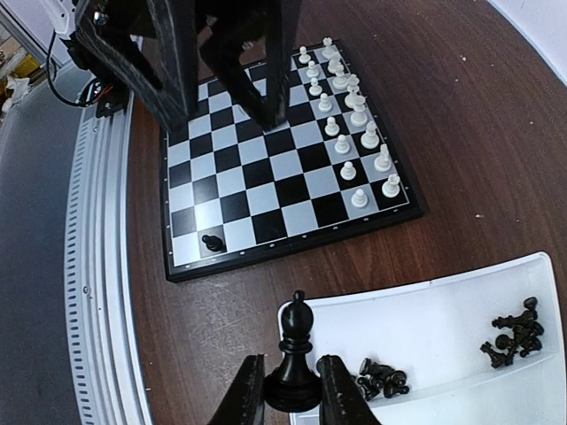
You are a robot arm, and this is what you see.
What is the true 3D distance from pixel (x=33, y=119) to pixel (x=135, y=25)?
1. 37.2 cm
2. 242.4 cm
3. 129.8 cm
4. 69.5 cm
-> 4
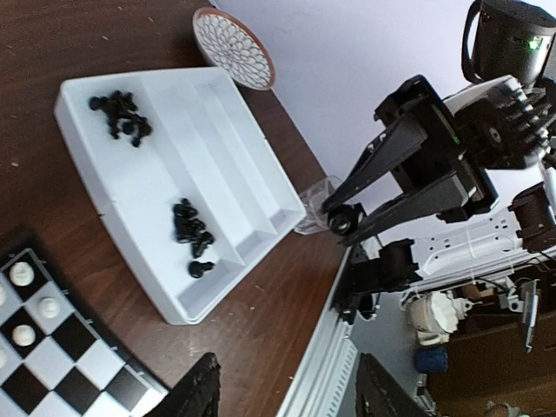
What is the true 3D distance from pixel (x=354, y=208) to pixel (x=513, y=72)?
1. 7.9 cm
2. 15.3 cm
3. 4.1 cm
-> 2
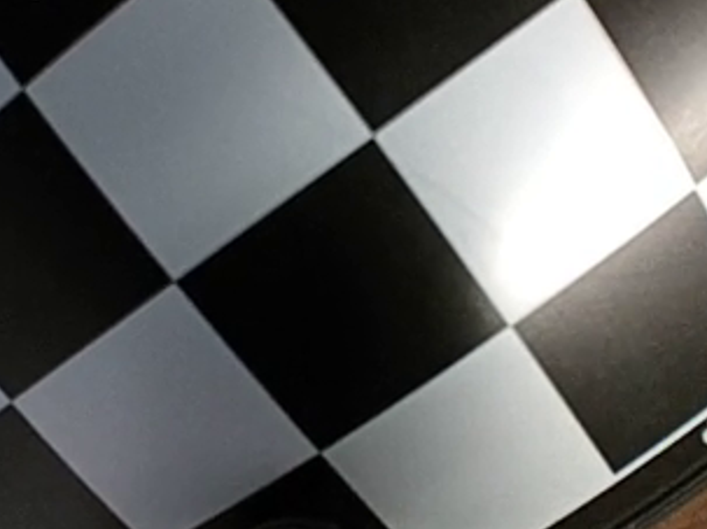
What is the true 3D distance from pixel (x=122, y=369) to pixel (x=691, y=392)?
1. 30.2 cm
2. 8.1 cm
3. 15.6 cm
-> 2
